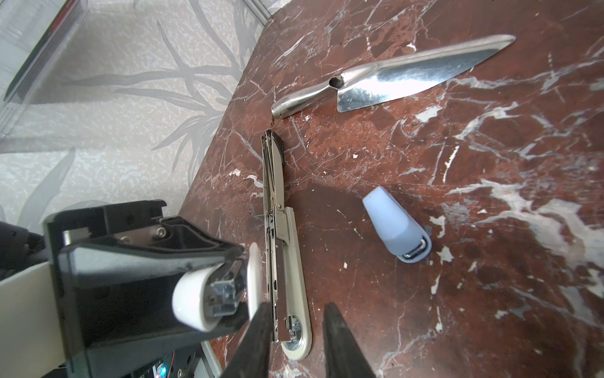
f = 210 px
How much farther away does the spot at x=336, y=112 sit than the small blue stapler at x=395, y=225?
about 0.144 m
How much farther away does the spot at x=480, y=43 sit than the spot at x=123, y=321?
about 0.070 m
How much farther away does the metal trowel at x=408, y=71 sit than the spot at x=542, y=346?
about 0.106 m
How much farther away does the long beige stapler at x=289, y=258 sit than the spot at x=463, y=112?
about 0.064 m
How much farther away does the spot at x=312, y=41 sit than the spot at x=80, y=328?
about 0.308 m
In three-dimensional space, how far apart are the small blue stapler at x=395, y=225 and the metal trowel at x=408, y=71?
about 0.163 m
